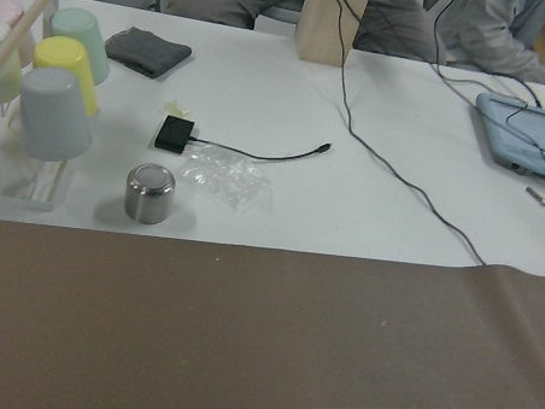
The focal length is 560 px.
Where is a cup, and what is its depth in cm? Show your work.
Pixel: (72, 22)
Edges: (60, 10), (108, 66)
Apparent span = √((108 - 60)² + (66 - 10)²) = 74 px
Physical span ≈ 9.4 cm
Depth = focal length × physical span / apparent span = 560 × 9.4 / 74 = 71.1 cm
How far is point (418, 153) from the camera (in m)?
0.962
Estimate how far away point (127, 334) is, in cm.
44.5
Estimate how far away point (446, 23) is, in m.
1.752
